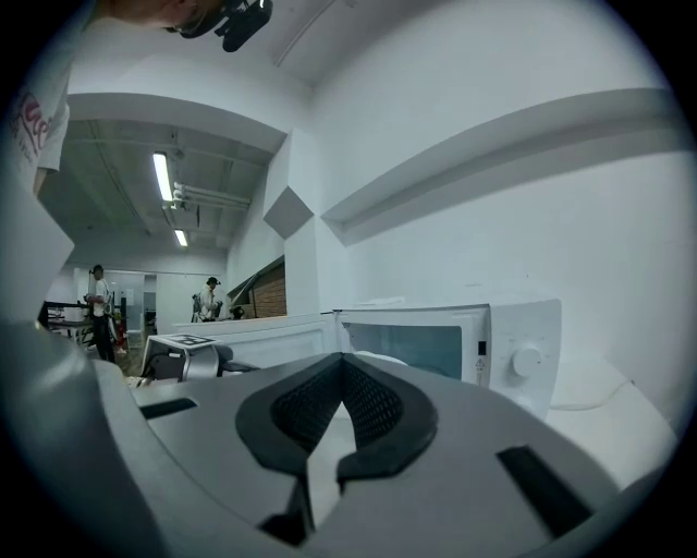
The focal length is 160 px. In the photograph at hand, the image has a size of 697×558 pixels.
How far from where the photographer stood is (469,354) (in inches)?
8.29

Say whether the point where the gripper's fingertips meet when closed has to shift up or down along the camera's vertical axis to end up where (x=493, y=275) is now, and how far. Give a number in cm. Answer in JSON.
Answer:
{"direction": "up", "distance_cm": 5.0}

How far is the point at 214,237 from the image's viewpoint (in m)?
4.054

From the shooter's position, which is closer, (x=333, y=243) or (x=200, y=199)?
(x=333, y=243)

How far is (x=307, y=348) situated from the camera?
36.8cm

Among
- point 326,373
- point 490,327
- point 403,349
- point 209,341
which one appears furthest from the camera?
point 403,349

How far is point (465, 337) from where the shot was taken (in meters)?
0.219

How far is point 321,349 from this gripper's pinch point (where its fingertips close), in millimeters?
315

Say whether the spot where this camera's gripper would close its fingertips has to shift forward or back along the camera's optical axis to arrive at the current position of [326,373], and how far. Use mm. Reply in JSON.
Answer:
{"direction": "back", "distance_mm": 23}

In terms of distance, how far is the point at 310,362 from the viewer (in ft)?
0.293

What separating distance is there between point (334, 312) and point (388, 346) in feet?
0.959

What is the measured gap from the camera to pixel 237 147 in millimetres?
1813

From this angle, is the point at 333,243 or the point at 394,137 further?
the point at 333,243

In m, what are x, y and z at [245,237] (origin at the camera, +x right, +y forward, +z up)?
(-1.823, 2.635, 0.669)

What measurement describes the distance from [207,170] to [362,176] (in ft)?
10.512

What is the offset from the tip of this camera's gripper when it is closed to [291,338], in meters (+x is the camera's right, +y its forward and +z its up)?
(-0.119, 0.240, -0.092)

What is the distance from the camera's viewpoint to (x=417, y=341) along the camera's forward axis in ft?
1.734

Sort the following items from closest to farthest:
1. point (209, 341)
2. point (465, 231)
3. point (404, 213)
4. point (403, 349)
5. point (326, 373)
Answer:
point (326, 373), point (209, 341), point (465, 231), point (403, 349), point (404, 213)

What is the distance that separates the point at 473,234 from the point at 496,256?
0.106 metres

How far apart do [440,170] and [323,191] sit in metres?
0.582

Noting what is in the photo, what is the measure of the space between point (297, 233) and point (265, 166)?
223.5 cm

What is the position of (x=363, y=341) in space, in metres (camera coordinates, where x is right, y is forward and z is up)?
(0.051, 0.502, -0.216)

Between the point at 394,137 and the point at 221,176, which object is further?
the point at 221,176

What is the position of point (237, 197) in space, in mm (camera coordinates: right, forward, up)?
(-1981, 2498, 1389)

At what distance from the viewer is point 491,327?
0.564 feet

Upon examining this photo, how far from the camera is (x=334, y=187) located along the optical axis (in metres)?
0.766

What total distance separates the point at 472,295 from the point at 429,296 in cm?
15.5
